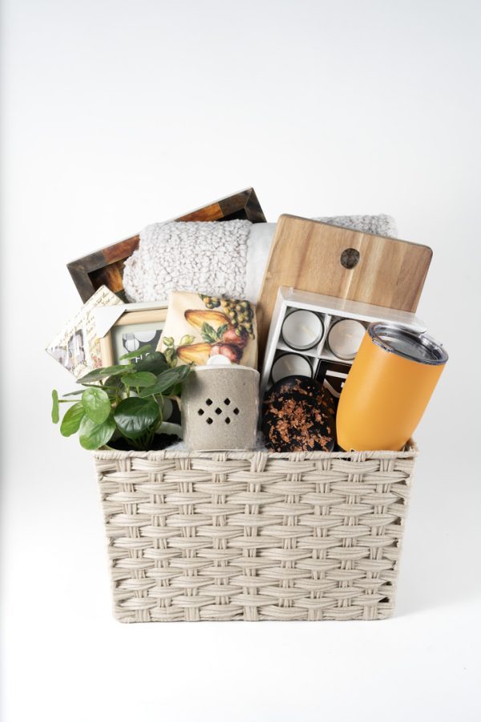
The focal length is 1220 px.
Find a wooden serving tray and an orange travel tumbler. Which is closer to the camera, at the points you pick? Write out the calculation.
Wooden serving tray: at (123, 250), depth ~ 133.4 cm
Orange travel tumbler: at (387, 387), depth ~ 109.1 cm
Comparison: 109.1 < 133.4
Closer: orange travel tumbler
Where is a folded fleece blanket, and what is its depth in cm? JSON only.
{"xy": [215, 256], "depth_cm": 126.2}
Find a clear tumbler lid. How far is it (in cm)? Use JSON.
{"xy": [407, 343], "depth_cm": 113.0}
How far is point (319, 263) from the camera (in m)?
1.230
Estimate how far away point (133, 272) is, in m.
1.302
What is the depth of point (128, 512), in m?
1.148
